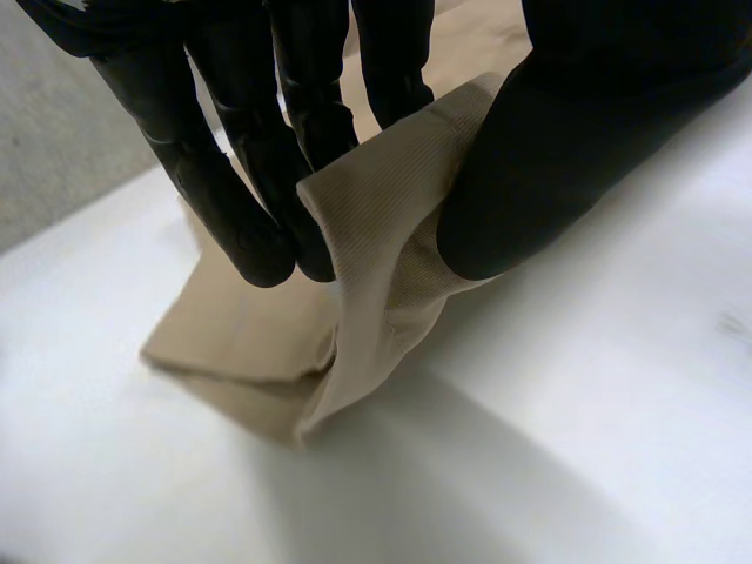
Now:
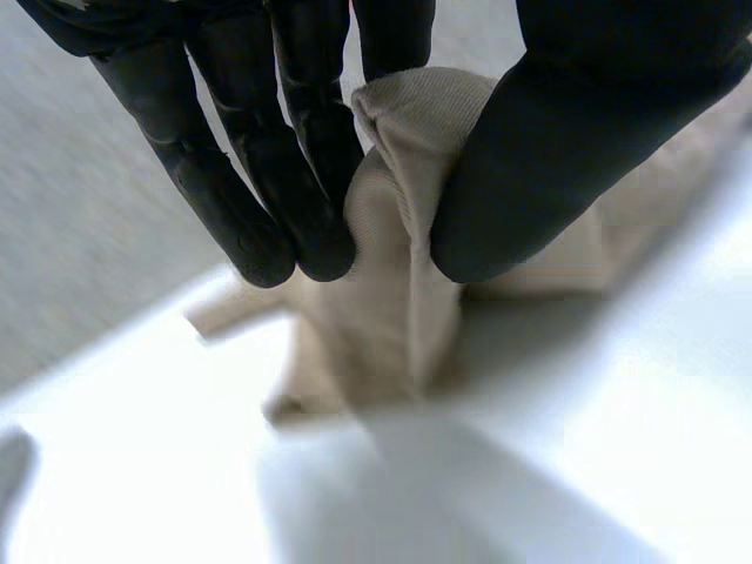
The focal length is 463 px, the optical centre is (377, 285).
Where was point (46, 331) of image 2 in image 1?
out of view
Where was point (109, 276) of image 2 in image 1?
[37, 166]
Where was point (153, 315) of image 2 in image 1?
[90, 210]
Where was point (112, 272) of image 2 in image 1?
[39, 161]
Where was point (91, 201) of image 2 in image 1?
[4, 77]
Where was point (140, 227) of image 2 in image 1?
[68, 112]
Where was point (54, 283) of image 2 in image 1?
out of view
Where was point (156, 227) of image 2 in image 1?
[87, 113]
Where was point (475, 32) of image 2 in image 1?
out of view
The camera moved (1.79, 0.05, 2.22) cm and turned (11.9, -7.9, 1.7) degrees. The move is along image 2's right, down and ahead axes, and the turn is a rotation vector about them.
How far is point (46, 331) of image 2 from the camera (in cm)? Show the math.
Match in image 1: out of view, so can't triangulate
Estimated depth ~ 57.8 cm
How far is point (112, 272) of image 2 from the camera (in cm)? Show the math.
Match in image 1: (39, 161)
Lens distortion: small
With the camera's turn undone = (39, 161) rotated by (-11.9, 7.9, -1.7) degrees = (135, 274)
Shift in x = 135 - 112 = 23 px
Pixels from centre = 135 - 377 = -242 px
Depth = (focal length * move right - pixels from centre * move ahead) / shift = (463 * 1.79 - (-242) * 2.22) / 23 = (828.77 - (-537.24)) / 23 = 1366.01 / 23 = 59.4 cm
